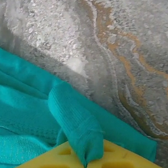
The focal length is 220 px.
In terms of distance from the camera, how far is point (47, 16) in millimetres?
144

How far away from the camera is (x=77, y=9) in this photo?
132 millimetres

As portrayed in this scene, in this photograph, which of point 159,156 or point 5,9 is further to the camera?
point 5,9

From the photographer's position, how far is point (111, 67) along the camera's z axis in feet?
0.388

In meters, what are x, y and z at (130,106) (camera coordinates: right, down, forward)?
(0.024, 0.011, 0.112)

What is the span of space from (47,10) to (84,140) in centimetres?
10.2

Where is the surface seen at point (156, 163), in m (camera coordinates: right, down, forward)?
(0.034, 0.038, 0.104)

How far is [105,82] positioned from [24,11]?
0.282 ft

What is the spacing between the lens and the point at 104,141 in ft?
0.294

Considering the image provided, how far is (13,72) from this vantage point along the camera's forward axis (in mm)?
140

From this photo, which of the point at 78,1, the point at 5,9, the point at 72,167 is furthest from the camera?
the point at 5,9

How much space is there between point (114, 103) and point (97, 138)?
4.5 centimetres

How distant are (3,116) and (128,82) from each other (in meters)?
0.071

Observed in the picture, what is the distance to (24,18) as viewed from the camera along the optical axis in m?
0.156

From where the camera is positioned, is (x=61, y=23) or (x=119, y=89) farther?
(x=61, y=23)

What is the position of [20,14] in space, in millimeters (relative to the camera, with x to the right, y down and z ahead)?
(-48, -52, 159)

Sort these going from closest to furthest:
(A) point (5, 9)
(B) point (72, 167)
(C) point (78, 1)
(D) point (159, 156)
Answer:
(B) point (72, 167), (D) point (159, 156), (C) point (78, 1), (A) point (5, 9)

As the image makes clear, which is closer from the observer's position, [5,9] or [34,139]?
[34,139]

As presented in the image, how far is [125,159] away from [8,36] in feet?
0.432

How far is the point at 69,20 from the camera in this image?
13.5cm

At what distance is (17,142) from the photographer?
4.46 inches

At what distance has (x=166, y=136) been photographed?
0.102m

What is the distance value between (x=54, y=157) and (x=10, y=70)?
82 millimetres
